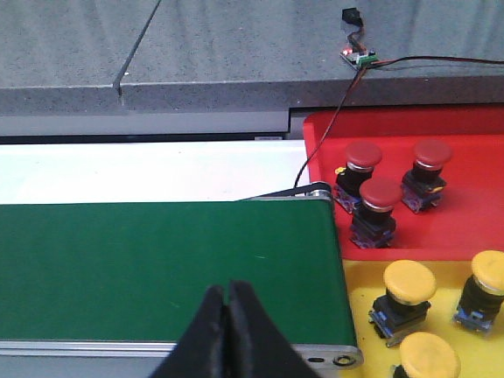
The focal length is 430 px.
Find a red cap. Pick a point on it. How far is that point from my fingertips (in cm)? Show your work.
Where the fingertips would meet: at (232, 317), depth: about 11.7 cm
Red cap: at (363, 153), depth: about 44.0 cm
Ahead = object depth - fingertip depth = 44.0 - 11.7 = 32.3 cm
Right of the fingertips: about 13.7 cm
Down from the fingertips: about -8.0 cm
Straight-line distance = sqrt(ahead^2 + right^2 + down^2) = sqrt(32.3^2 + 13.7^2 + (-8.0)^2) = 36.0 cm
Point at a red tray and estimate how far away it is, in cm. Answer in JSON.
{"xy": [466, 225], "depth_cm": 45.8}
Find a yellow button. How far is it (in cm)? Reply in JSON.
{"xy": [430, 360], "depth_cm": 28.4}
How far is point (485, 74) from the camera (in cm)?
49.8
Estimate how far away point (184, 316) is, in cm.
33.2
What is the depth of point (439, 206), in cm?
47.9
